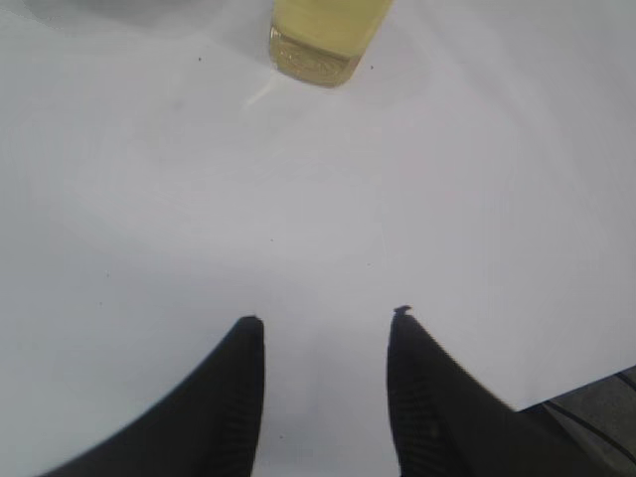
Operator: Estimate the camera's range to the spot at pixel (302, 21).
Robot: 26.7 centimeters
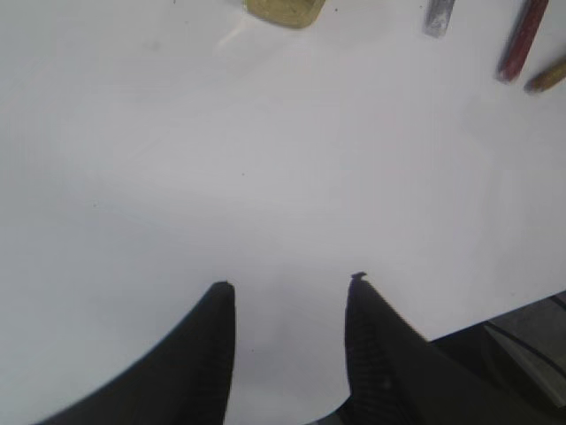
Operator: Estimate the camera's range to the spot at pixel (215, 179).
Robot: 30.8 centimeters
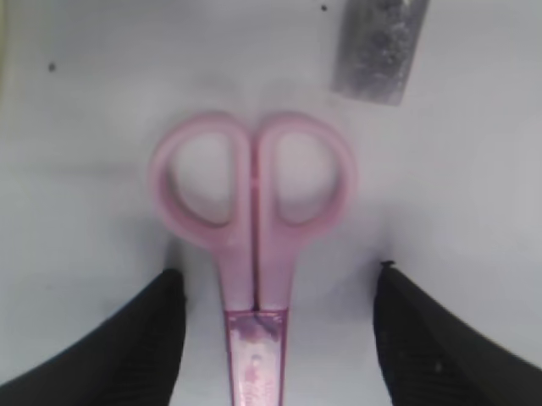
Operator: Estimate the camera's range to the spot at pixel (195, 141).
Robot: 10.2 centimeters
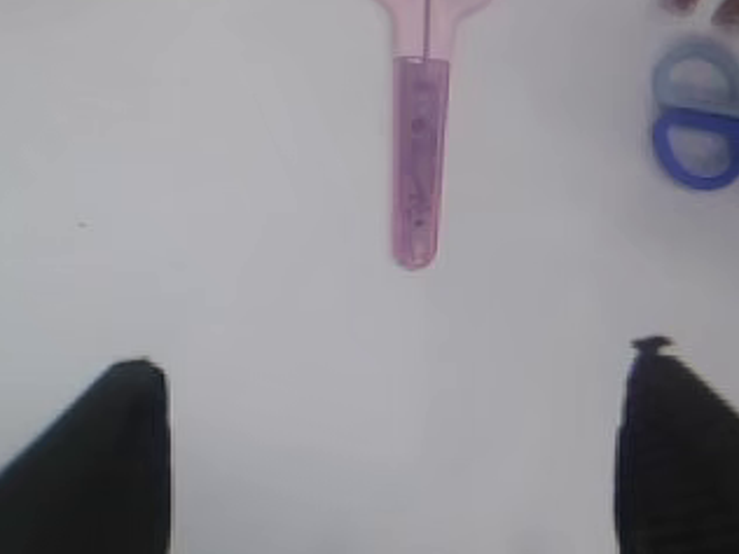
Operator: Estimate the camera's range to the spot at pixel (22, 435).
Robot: 33.3 centimeters
